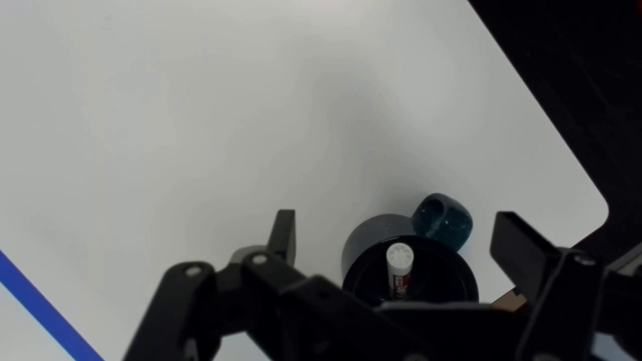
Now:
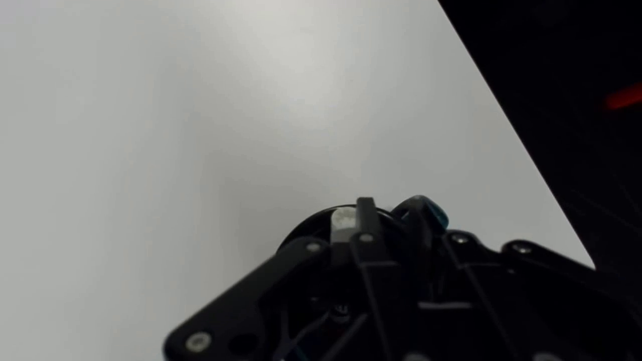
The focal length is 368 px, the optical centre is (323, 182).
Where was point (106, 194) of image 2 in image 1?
[187, 225]
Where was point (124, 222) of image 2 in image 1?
[208, 243]
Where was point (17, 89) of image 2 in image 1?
[86, 153]
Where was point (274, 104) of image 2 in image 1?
[303, 120]
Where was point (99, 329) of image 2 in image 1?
hidden
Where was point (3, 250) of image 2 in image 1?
[128, 280]
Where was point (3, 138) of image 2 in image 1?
[93, 196]
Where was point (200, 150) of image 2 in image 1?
[251, 175]
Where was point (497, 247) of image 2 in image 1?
[518, 208]
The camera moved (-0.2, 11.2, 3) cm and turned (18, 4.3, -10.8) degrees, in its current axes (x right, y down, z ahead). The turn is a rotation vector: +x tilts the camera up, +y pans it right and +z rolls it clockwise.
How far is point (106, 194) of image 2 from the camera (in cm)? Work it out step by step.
Same point in image 1: (187, 225)
Lens distortion: small
Without the rotation = (187, 225) rotated by (-18, -4.3, 10.8) degrees = (124, 320)
Parallax in y = 320 - 194 = 126 px
Pixels from centre = 320 - 182 = 138 px
Depth = (focal length * move down - pixels from centre * move ahead) / parallax = (368 * 11.2 - 138 * 3) / 126 = (4121.6 - 414) / 126 = 3707.6 / 126 = 29.4 cm
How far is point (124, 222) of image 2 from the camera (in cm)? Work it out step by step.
Same point in image 1: (208, 243)
Lens distortion: small
Without the rotation = (208, 243) rotated by (-18, -4.3, 10.8) degrees = (141, 346)
Parallax in y = 346 - 222 = 124 px
Pixels from centre = 346 - 182 = 164 px
Depth = (focal length * move down - pixels from centre * move ahead) / parallax = (368 * 11.2 - 164 * 3) / 124 = (4121.6 - 492) / 124 = 3629.6 / 124 = 29.3 cm
